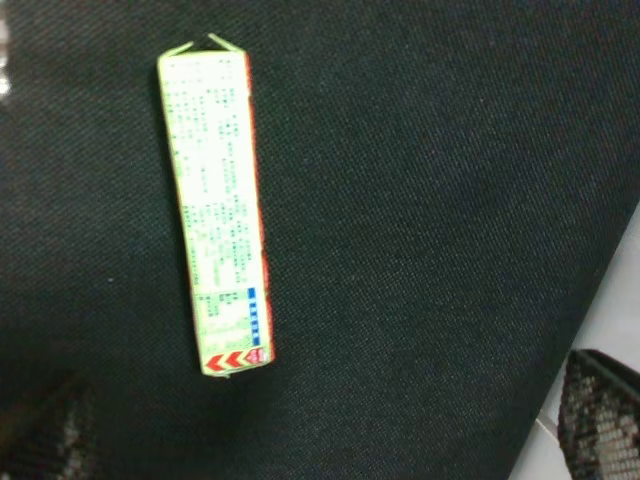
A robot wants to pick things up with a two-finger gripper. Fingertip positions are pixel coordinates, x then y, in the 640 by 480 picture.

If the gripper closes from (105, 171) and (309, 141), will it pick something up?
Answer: Yes

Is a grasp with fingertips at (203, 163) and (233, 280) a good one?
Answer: No

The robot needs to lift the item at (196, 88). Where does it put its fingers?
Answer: [[152, 234], [282, 216]]

